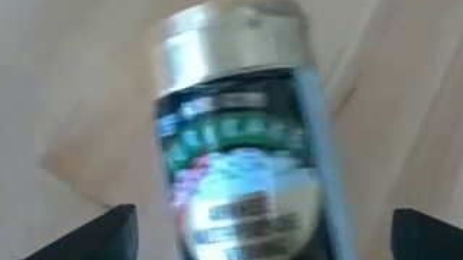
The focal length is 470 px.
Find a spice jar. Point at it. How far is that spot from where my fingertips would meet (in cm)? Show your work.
Where the fingertips would meet: at (267, 226), depth ≈ 11.0 cm
Spice jar: at (248, 175), depth ≈ 13.6 cm
Forward = object depth - fingertip depth = 13.6 - 11.0 = 2.6 cm
Right of the fingertips ≈ -0.3 cm
Down from the fingertips ≈ -1.0 cm
Total distance = √(forward² + right² + down²) = √(2.6² + (-0.3)² + (-1.0)²) = 2.8 cm
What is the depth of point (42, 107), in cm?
18.2
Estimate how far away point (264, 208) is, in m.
0.136
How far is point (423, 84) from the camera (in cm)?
21.8
